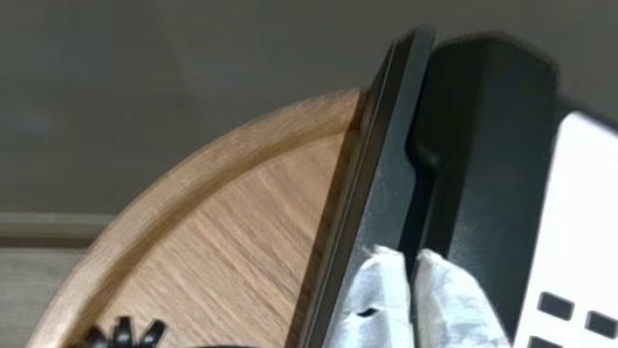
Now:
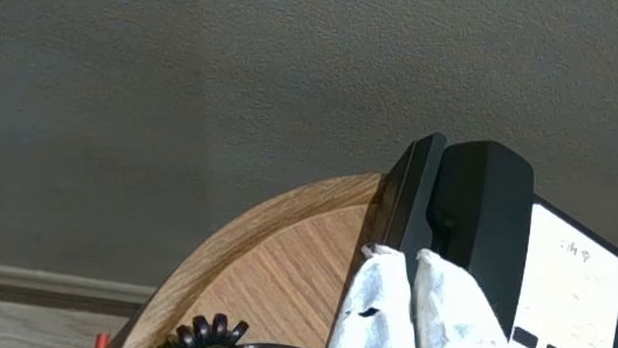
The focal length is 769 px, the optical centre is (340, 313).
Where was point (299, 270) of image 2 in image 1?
[253, 237]
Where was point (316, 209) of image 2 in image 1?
[271, 150]
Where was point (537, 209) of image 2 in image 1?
[567, 123]
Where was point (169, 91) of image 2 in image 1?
[100, 7]
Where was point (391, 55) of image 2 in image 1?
out of view
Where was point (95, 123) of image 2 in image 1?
[29, 57]
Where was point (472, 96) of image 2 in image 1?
out of view
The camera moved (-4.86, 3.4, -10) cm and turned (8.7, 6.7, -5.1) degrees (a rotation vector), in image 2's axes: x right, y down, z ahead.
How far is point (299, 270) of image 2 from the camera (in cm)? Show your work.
Same point in image 1: (253, 237)
Lens distortion: small
With the camera's turn undone = (253, 237) rotated by (-8.7, -6.7, 5.1) degrees = (163, 342)
Disparity in x = 163 - 299 = -136 px
Pixels from centre = 163 - 340 = -177 px
Depth = (focal length * move right - pixels from centre * move ahead) / disparity = (769 * (-4.86) - (-177) * (-10)) / (-136) = (-3737.34 - 1770) / (-136) = -5507.34 / (-136) = 40.5 cm
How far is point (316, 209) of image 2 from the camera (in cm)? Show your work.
Same point in image 1: (271, 150)
Lens distortion: small
With the camera's turn undone = (271, 150) rotated by (-8.7, -6.7, 5.1) degrees = (191, 258)
Disparity in x = 191 - 316 = -125 px
Pixels from centre = 191 - 340 = -149 px
Depth = (focal length * move right - pixels from centre * move ahead) / disparity = (769 * (-4.86) - (-149) * (-10)) / (-125) = (-3737.34 - 1490) / (-125) = -5227.34 / (-125) = 41.8 cm
